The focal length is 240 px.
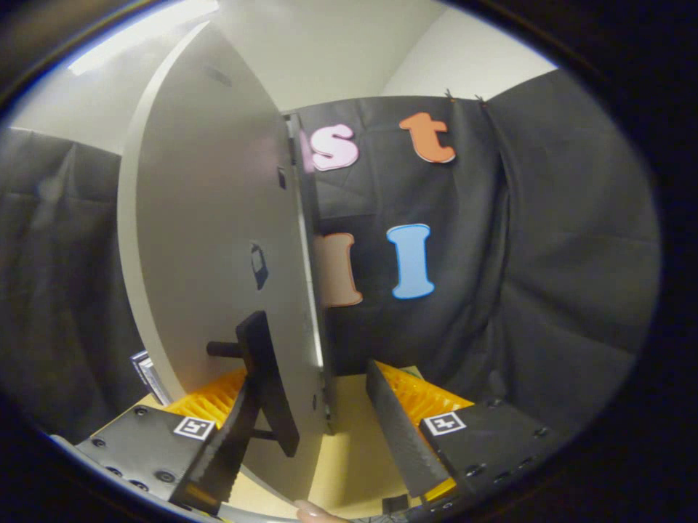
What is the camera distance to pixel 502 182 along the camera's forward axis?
2.022 feet

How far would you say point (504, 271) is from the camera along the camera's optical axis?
69.0 centimetres

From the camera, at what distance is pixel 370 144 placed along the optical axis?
73.7cm

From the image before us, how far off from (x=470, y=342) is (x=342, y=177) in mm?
840

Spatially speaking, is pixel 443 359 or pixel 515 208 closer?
pixel 515 208

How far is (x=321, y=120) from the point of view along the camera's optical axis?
745mm

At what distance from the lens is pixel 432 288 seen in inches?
31.00

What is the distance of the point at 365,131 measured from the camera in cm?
73.1

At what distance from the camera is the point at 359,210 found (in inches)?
30.70

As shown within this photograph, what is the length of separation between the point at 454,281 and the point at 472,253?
0.13 metres

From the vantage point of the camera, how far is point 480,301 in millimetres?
748

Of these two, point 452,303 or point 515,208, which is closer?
point 515,208

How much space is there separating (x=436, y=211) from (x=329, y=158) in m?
0.42

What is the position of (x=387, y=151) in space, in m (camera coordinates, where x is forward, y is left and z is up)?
(0.731, -0.143, 0.432)

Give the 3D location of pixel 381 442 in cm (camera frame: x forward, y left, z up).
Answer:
(47.0, -11.3, -56.8)

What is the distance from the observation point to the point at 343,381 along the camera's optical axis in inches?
31.80

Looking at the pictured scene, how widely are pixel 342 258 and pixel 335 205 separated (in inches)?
8.24

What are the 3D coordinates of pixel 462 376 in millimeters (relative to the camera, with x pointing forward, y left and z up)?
(820, -500, -546)

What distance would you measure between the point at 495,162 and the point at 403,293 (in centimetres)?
61.4

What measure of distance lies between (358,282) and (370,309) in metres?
0.12
